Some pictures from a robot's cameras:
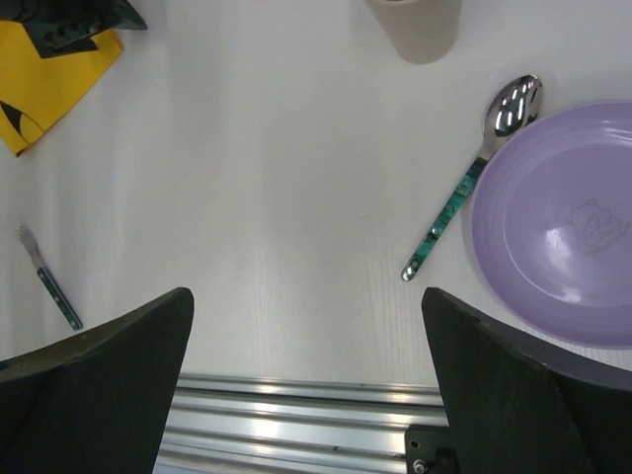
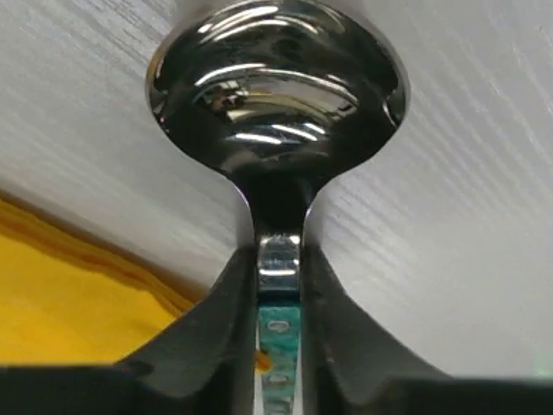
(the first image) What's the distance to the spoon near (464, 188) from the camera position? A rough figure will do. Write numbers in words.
three hundred fifty-nine millimetres
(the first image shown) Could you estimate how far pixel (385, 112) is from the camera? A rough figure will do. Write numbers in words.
three hundred ninety-four millimetres
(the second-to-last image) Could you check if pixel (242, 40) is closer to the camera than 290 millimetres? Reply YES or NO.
NO
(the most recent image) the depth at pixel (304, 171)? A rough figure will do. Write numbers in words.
one hundred ten millimetres
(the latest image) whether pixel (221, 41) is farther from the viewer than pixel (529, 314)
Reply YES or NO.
NO
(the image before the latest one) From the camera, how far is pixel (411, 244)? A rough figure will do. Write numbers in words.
three hundred eighty-four millimetres
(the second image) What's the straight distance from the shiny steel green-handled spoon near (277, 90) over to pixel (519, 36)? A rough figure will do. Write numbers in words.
forty-one millimetres
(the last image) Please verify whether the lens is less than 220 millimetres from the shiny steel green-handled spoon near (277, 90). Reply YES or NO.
YES
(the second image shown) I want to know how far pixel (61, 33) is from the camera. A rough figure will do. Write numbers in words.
ninety-two millimetres
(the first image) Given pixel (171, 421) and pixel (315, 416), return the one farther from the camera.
pixel (171, 421)
